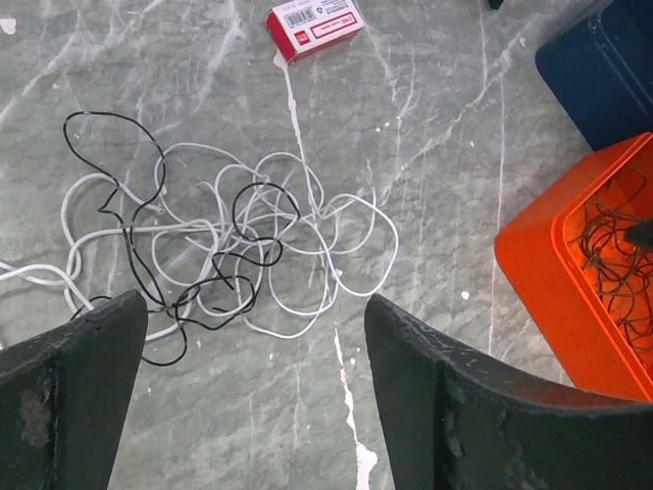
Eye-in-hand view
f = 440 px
Going 7 centimeters along the direction the fingers point: short of the orange tray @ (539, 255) still?
Answer: Yes.
Right or left: which way to slide the gripper toward the dark blue bin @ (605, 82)? Answer in a sentence.
Answer: For the dark blue bin, it's right.
Tell me the sideways offset of the orange tray relative to the end effector. In centimetres, please. Tell me briefly.
Answer: Something like 20.3 centimeters right.
How far must the jaws travel forward to reach the level of the dark blue bin, in centimetres? Answer in a sentence.
Answer: That'd be 27.8 centimeters.
